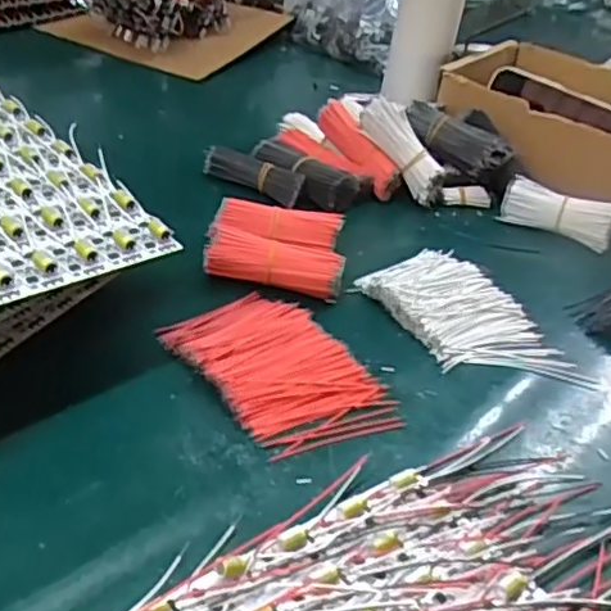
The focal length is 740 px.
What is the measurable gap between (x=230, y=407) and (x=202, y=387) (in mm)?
26

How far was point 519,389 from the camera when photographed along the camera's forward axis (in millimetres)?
459

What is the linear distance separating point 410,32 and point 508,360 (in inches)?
22.29

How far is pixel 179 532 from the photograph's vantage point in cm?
33.5

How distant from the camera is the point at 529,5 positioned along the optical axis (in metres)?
0.88

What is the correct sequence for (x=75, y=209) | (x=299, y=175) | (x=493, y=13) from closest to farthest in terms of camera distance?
(x=75, y=209) → (x=299, y=175) → (x=493, y=13)

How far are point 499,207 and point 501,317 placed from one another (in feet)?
0.58

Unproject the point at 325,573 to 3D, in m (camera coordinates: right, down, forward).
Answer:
(0.008, 0.114, 0.321)

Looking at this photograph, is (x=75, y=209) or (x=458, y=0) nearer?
(x=75, y=209)

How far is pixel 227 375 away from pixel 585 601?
0.20m

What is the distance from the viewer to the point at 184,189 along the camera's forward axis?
618 millimetres

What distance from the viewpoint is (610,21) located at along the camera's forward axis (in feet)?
4.67

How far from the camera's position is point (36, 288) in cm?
34.3

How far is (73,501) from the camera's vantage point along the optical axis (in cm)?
33.6

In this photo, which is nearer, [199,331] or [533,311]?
[199,331]

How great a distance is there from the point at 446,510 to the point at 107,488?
0.16 m

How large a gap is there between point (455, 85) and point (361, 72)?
0.27 meters

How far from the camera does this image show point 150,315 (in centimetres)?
45.9

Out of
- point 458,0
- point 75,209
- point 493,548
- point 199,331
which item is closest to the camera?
point 493,548

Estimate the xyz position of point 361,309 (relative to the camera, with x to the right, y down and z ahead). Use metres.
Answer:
(0.038, 0.003, 0.502)

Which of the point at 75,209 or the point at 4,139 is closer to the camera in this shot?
the point at 75,209

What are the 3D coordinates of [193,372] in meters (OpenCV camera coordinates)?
(-0.064, 0.038, 0.418)

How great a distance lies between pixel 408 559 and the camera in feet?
1.10
